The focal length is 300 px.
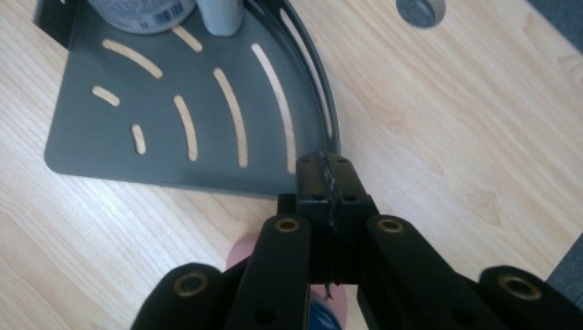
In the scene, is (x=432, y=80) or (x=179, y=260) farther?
(x=432, y=80)

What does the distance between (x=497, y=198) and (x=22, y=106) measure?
0.41 metres

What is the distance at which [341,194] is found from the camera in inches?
3.44

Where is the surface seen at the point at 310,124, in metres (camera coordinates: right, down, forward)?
(0.017, -0.035, 0.256)

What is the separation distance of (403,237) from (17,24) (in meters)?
0.33

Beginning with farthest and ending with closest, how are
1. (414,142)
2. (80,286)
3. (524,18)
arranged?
(524,18)
(414,142)
(80,286)

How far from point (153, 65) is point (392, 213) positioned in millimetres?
238

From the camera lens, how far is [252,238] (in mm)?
233

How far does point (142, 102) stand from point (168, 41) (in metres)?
0.06

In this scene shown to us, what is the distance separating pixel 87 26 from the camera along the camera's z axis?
0.806 feet

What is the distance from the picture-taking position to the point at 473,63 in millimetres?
281

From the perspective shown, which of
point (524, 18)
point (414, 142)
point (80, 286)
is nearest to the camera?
point (80, 286)

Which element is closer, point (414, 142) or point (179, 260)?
point (179, 260)

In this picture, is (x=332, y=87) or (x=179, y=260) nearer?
(x=179, y=260)

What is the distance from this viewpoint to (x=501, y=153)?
27.3 cm

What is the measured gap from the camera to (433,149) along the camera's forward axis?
0.873 feet

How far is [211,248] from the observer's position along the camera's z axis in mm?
236

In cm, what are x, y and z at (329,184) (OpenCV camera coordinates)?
(1.2, 0.6, 9.5)

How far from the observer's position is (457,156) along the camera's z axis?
26.8 cm

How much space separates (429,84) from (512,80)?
8.5cm

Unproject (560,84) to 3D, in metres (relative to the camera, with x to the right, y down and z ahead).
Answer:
(0.263, -0.079, 0.288)

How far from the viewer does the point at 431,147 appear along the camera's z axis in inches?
10.47
